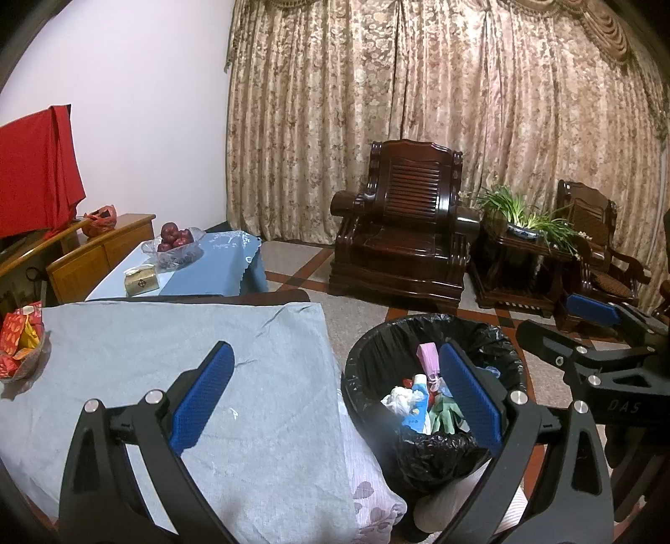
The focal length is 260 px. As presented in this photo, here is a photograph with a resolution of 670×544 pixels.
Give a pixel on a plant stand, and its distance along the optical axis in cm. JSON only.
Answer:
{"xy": [524, 243], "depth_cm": 125.7}

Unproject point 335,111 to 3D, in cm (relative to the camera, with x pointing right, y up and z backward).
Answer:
(-2.0, 140.6, -190.6)

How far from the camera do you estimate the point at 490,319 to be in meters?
1.39

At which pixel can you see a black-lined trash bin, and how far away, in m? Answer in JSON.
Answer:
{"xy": [364, 360], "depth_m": 0.461}

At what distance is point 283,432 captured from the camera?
0.32m

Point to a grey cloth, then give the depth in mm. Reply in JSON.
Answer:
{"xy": [176, 356], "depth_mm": 434}

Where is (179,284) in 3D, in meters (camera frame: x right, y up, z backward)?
(-0.495, -0.031, -0.696)

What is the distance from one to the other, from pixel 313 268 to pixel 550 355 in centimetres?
188.9

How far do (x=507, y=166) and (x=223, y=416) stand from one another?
220.9cm

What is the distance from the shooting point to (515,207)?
136.7cm

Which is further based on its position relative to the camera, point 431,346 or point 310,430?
point 431,346

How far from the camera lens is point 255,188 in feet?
7.88

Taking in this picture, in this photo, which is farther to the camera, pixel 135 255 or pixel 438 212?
pixel 438 212

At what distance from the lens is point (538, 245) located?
1230 millimetres

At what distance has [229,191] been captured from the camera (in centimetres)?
248.1

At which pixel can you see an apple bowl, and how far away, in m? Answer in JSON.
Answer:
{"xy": [174, 243], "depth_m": 0.793}

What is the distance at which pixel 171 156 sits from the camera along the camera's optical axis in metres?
1.69

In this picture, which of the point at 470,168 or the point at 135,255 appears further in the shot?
the point at 470,168

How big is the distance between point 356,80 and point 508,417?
7.629ft

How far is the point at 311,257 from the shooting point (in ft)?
7.05

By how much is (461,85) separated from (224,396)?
91.85 inches

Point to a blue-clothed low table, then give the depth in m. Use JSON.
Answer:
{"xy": [226, 255], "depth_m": 0.907}
